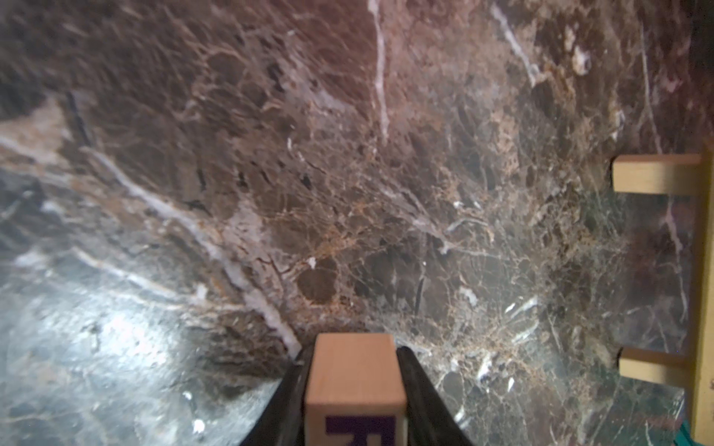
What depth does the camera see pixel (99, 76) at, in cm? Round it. It's roughly 6 cm from the lens.
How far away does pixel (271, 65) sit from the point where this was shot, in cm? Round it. About 8 cm from the camera.
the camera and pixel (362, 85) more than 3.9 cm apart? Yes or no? yes
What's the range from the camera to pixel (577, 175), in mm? Close to 152 mm.
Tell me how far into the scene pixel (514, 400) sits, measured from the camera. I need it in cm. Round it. Depth: 16 cm.
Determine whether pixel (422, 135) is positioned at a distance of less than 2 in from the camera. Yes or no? no
